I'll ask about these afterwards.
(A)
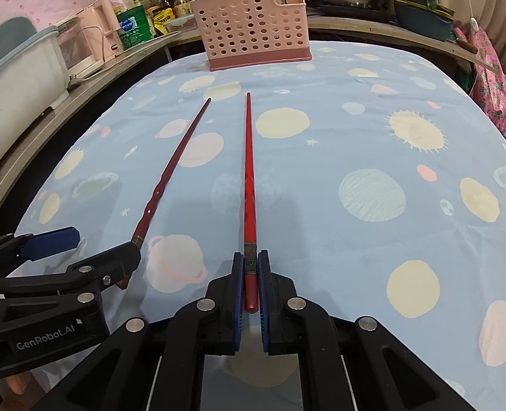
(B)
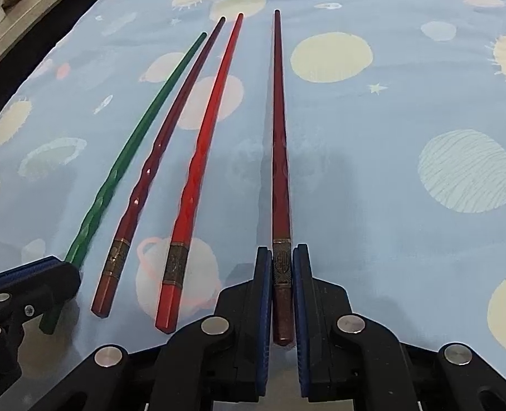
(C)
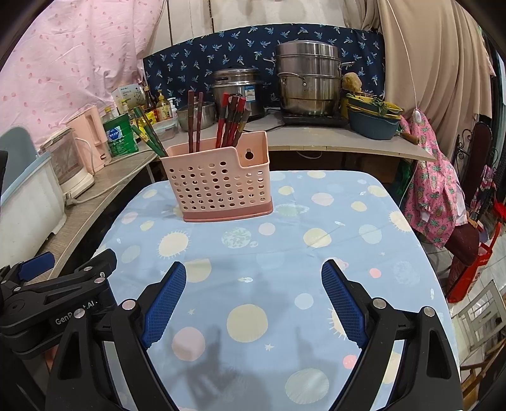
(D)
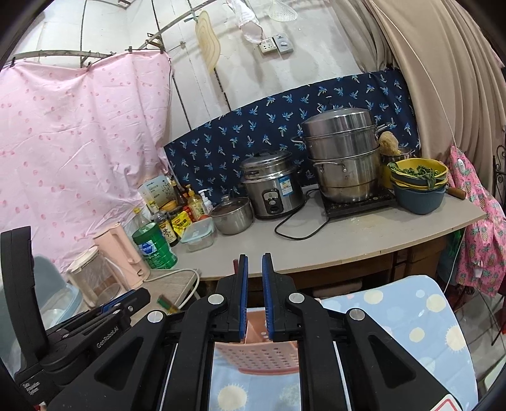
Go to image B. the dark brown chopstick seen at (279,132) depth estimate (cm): 17
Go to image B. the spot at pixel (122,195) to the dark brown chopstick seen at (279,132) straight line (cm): 9
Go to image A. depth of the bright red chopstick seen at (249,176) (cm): 17
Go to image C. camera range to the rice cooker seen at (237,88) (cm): 73
